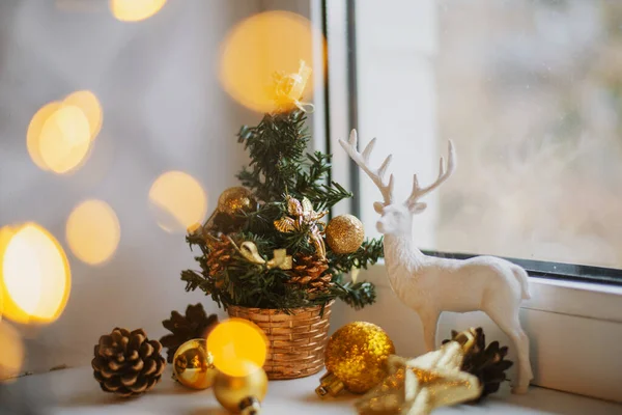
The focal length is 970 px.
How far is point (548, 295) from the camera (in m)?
0.71
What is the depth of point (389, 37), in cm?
85.7
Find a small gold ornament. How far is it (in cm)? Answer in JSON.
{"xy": [356, 359], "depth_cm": 69.2}
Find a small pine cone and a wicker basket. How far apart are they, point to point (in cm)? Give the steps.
Small pine cone: at (128, 362), depth ≈ 70.7 cm
Wicker basket: at (290, 338), depth ≈ 74.0 cm
Offset in the image plane ≈ 11.9 cm
Depth offset = 74.0 - 70.7 = 3.3 cm
Total distance = √(offset in the image plane² + depth offset²) = √(11.9² + 3.3²) = 12.3 cm
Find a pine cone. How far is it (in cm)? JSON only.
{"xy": [485, 362], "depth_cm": 68.4}
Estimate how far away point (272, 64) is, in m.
0.90
